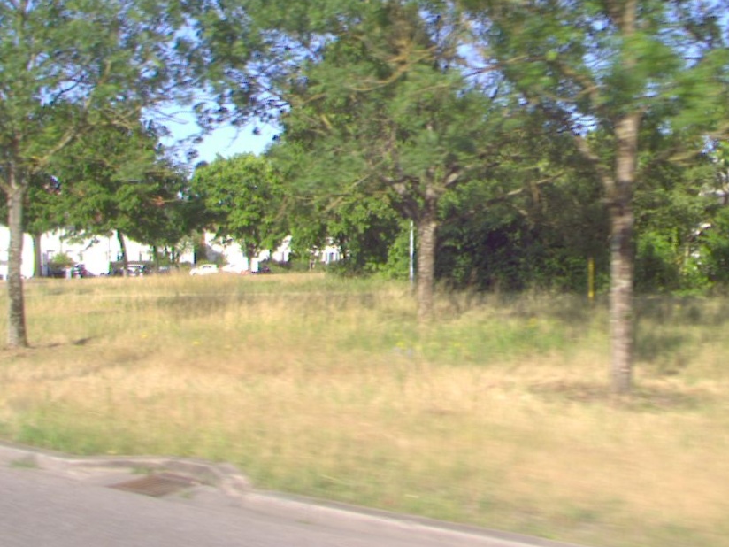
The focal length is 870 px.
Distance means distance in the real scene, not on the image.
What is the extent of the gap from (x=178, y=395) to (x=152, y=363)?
342 cm

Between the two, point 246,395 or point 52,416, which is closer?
point 52,416

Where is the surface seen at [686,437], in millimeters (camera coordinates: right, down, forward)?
(2873, 1408, 7502)

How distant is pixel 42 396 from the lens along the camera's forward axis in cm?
1049

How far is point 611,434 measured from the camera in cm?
758

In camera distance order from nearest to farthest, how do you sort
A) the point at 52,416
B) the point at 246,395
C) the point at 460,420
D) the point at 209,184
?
the point at 460,420
the point at 52,416
the point at 246,395
the point at 209,184

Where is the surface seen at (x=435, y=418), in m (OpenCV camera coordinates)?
(0.78, 1.48, 9.21)

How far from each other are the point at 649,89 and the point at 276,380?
21.0ft

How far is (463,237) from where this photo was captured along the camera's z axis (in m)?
33.6

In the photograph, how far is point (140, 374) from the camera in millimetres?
13216

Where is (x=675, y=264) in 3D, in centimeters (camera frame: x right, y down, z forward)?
(1095, -31, 2960)

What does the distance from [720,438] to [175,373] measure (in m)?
7.97

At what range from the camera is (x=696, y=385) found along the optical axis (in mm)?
10921

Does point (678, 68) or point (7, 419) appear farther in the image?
point (7, 419)

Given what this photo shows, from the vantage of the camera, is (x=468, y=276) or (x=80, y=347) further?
(x=468, y=276)

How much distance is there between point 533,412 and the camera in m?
9.03

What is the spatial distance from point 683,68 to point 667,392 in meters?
4.92

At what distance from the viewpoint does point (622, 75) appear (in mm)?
7699

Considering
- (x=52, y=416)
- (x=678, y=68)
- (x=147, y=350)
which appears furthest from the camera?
(x=147, y=350)

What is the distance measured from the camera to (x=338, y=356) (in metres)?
13.4

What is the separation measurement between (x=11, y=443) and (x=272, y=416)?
2274mm

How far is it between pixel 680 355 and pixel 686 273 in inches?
727

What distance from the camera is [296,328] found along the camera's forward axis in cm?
1653
